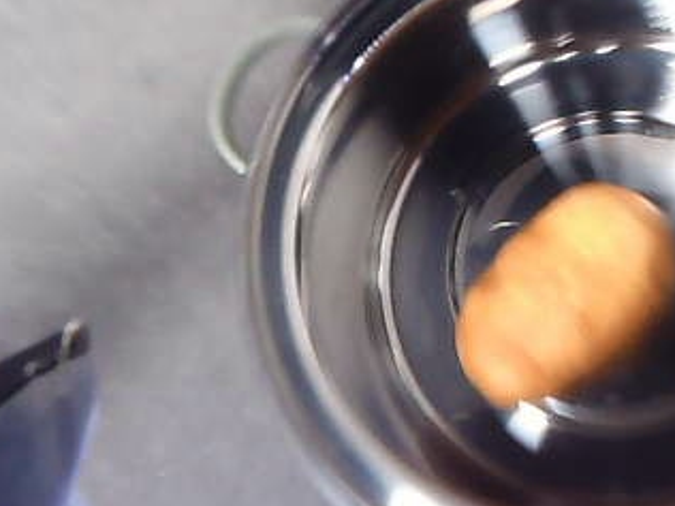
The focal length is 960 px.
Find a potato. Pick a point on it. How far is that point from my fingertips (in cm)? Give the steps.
Where the fingertips would meet: at (437, 351), depth: about 13.4 cm
Potato: at (575, 291), depth: about 33.7 cm
Ahead = object depth - fingertip depth = 33.7 - 13.4 = 20.3 cm
Right of the fingertips: about 4.8 cm
Down from the fingertips: about 1.8 cm
Distance = sqrt(ahead^2 + right^2 + down^2) = sqrt(20.3^2 + 4.8^2 + 1.8^2) = 20.9 cm
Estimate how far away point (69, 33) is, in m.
0.578
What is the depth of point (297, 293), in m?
0.336
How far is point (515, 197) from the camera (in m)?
0.438
